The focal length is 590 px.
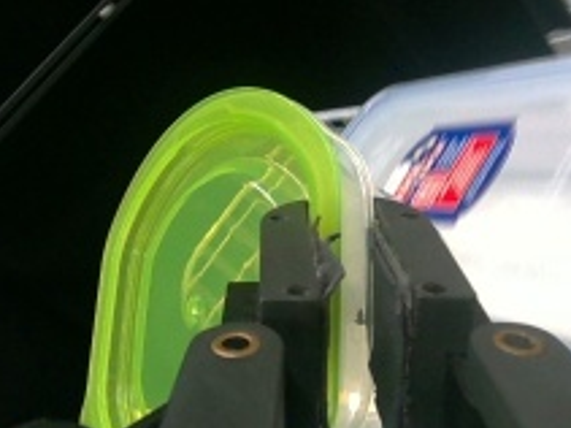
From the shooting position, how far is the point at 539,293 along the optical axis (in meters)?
0.17

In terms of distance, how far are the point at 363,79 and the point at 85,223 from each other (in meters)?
0.75

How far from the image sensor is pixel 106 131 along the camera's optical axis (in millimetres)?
1202

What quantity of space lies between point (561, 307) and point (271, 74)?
126.5 centimetres

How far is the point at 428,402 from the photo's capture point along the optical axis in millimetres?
80

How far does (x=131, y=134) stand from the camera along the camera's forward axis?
1229 mm

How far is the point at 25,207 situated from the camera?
3.769 ft

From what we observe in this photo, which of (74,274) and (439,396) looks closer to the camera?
(439,396)

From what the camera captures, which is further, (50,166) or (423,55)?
(423,55)

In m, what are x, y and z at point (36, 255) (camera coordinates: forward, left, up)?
(1.175, 0.497, -0.084)

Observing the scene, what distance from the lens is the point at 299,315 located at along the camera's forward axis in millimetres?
79

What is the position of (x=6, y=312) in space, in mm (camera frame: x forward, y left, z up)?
(1160, 551, -195)

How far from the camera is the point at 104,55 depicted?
1.17 m

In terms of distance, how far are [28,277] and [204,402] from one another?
1.22m

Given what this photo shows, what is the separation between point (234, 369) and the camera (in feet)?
0.22

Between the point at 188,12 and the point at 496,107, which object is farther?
the point at 188,12

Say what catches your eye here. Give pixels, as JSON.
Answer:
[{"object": "green bowl", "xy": [204, 258]}]

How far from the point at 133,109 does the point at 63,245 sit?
31.2cm
